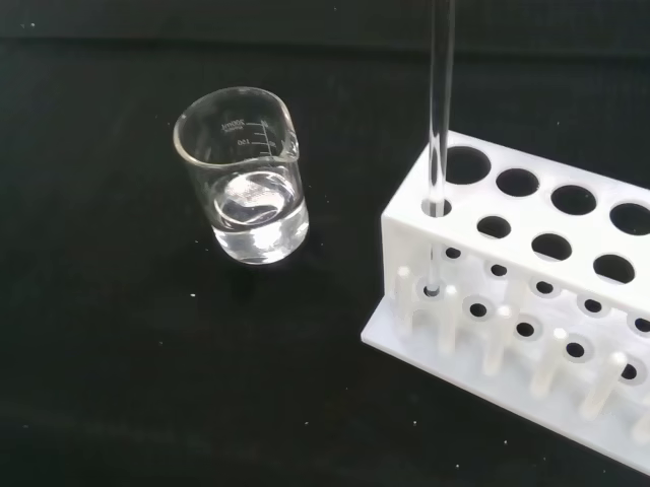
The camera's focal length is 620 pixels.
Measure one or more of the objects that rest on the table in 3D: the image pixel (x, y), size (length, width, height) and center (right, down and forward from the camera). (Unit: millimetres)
1. glass beaker: [239, 147]; [67, 65, 98]; [-48, -39, 392] mm

